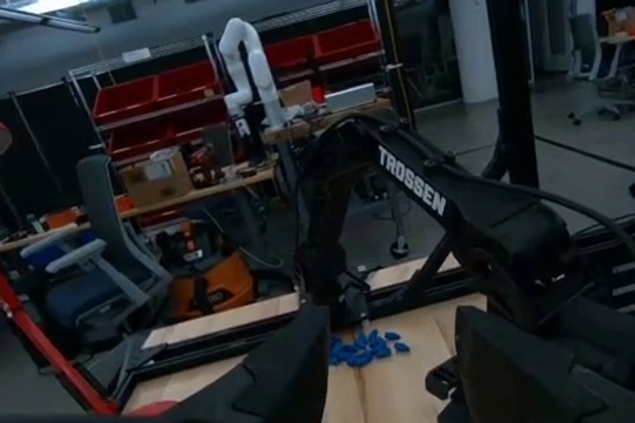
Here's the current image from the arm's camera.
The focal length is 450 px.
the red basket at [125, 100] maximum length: 0.55 meters.
